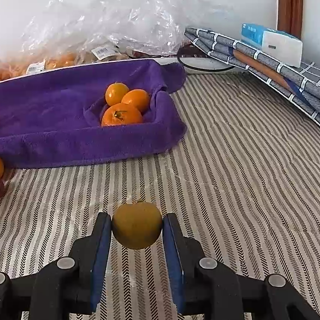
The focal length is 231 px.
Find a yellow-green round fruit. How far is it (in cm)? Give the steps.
Location: (136, 224)
Opposite edges: (135, 202), (140, 249)
Span in pixels = sqrt((140 - 135)^2 + (249 - 202)^2) = 47 px
Actual span ≈ 2.5 cm
Depth = focal length * actual span / span in pixels = 231 * 2.5 / 47 = 12.3 cm
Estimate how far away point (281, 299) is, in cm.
5.4
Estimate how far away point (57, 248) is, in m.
0.157
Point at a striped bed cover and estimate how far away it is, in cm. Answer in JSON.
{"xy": [263, 206], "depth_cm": 17.0}
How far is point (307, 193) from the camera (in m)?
0.171
